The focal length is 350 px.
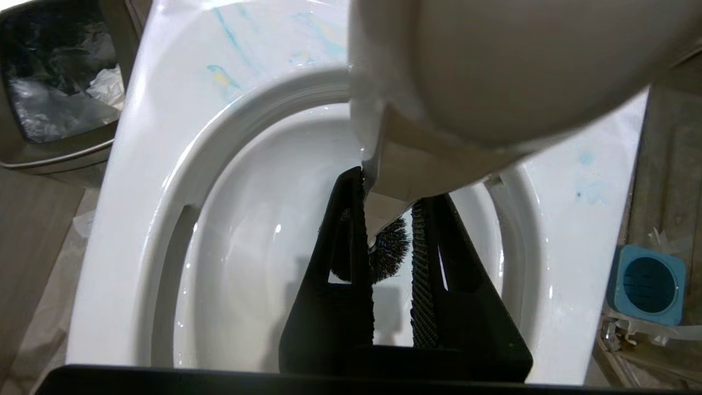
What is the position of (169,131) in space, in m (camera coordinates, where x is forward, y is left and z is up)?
(0.256, 0.132, 0.045)

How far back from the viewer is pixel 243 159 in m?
0.330

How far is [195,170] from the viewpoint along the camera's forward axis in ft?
0.879

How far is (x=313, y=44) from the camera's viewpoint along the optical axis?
27.1 cm

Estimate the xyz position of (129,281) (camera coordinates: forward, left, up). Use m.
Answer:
(0.238, 0.151, -0.059)

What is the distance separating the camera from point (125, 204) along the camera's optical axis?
24.6 centimetres

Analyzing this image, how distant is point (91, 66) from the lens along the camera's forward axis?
49.9 cm

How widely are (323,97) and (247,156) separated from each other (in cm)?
9.1

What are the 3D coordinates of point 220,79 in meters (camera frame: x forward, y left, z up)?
(0.263, 0.097, 0.085)

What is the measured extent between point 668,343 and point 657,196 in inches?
11.83

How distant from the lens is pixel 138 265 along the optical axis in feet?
0.788

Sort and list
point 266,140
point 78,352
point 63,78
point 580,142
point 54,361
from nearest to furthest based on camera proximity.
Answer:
point 78,352 → point 580,142 → point 266,140 → point 63,78 → point 54,361

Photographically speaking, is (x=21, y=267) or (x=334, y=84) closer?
(x=334, y=84)

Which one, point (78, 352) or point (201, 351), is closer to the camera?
point (78, 352)

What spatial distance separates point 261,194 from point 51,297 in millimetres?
533

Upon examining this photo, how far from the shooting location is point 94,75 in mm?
500

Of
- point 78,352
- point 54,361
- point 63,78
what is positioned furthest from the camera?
point 54,361

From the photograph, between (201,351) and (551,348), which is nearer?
(551,348)

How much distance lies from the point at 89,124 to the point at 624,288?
75.2 centimetres

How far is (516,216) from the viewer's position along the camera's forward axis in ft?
0.946

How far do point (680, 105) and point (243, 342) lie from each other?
927 mm

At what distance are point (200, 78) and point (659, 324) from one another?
2.254ft

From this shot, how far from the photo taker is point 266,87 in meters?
0.268
